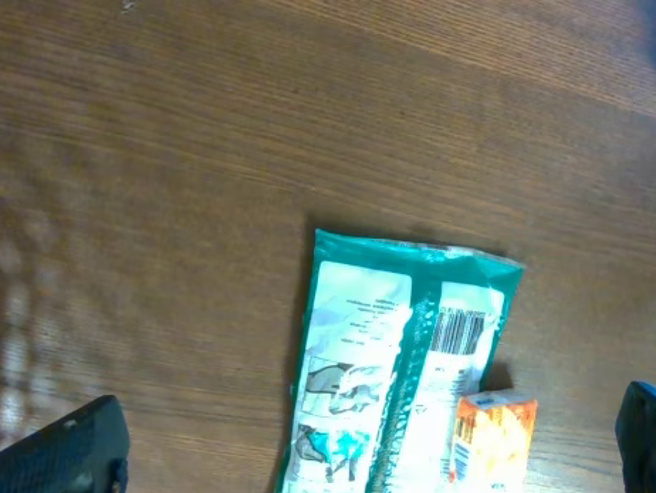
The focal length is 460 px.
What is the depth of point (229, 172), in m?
0.287
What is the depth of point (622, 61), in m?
0.306
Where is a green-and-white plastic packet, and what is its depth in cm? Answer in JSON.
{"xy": [409, 303], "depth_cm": 29.7}
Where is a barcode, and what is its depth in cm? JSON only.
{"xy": [460, 324], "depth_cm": 30.7}
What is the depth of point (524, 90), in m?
0.302
